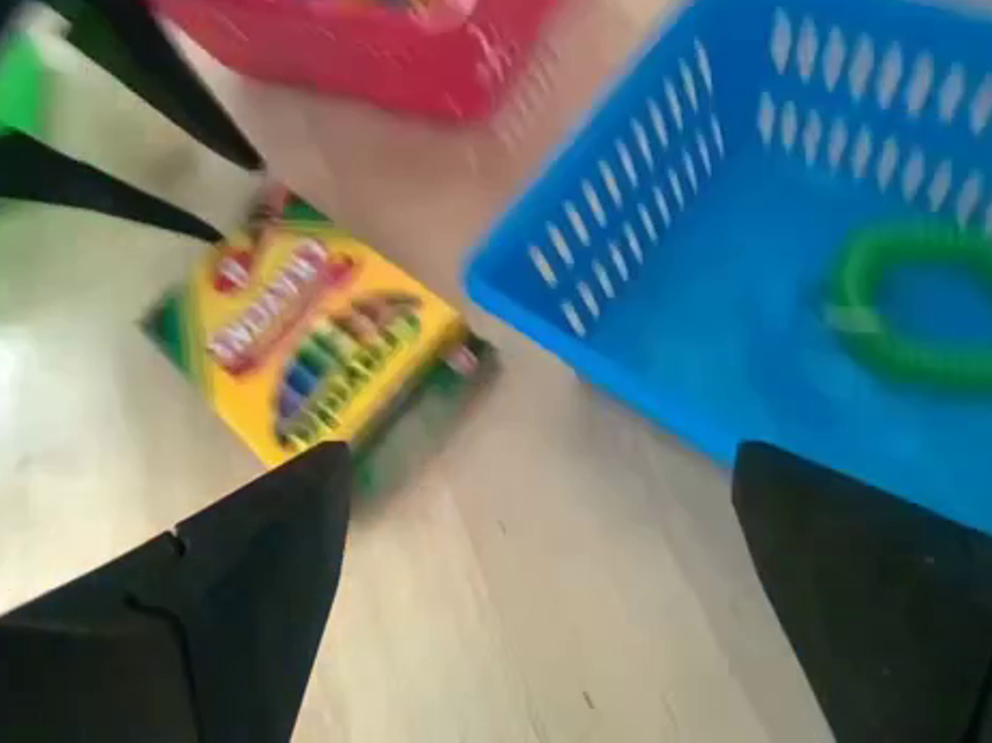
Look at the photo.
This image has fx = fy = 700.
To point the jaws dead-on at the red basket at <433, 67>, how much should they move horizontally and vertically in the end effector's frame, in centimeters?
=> To line the gripper up with the red basket at <433, 67> in its own frame, it should move 2.7 centimeters left and 6.3 centimeters up.
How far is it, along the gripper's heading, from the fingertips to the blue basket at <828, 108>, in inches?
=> Approx. 4.1 inches.
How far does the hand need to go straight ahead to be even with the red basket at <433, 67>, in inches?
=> 5.6 inches ahead.
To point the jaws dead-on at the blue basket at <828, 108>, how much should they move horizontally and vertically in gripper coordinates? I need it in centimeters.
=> Aligning the claw with the blue basket at <828, 108> in the gripper frame takes 8.3 centimeters right and 5.2 centimeters up.
